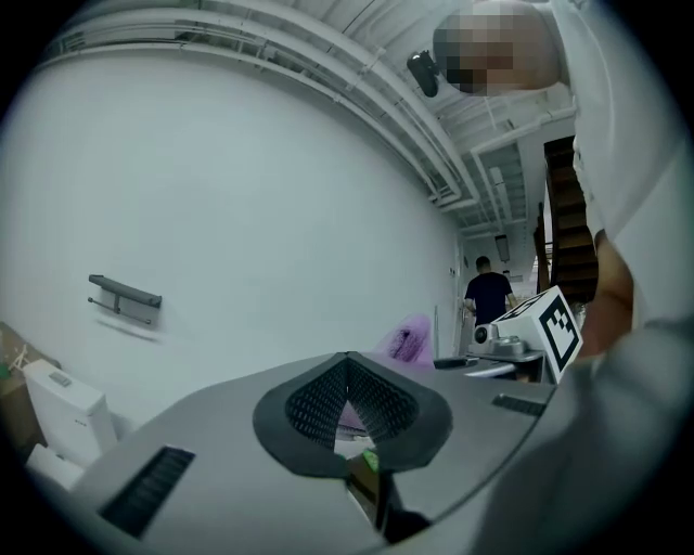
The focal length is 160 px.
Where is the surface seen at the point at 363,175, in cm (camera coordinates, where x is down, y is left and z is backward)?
(-73.0, -12.0, -106.7)

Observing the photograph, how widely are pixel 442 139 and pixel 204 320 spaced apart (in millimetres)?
1907

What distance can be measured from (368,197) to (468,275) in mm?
2253

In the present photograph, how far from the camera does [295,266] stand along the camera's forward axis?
2.342ft

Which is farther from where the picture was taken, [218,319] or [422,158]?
[422,158]

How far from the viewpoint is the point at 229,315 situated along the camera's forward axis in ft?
1.733

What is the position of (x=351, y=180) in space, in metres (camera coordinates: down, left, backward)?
(-0.632, -0.031, -0.988)

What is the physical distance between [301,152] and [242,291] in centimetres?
80.4

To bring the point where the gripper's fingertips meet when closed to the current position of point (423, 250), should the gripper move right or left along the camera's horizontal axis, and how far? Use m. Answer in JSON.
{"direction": "right", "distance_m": 0.706}

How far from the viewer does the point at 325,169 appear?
2.852 ft

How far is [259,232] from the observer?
24.75 inches

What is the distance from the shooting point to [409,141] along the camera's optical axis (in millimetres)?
1348

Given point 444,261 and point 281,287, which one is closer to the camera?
point 281,287

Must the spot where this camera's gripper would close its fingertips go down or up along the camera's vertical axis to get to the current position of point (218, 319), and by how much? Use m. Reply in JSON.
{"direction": "down", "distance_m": 0.106}

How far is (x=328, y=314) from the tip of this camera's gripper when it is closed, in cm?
69.5

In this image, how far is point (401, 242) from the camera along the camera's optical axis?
1.234 meters

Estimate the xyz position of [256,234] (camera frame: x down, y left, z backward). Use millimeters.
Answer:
(-173, 377, -621)

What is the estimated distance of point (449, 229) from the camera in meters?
2.019

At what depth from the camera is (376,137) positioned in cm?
125.0

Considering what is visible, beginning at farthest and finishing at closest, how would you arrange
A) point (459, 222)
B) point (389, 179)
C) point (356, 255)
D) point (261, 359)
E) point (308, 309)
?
point (459, 222) > point (389, 179) > point (356, 255) > point (308, 309) > point (261, 359)

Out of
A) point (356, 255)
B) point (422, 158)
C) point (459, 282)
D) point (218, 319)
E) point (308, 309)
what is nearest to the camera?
point (218, 319)

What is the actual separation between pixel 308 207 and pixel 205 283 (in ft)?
1.884

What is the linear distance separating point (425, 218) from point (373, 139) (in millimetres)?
929

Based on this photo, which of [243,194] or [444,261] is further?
[444,261]

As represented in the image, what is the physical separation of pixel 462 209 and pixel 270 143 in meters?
2.635

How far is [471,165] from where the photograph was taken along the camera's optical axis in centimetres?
138.0

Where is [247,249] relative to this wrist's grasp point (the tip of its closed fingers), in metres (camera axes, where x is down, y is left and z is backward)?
(-0.159, 0.406, -0.484)
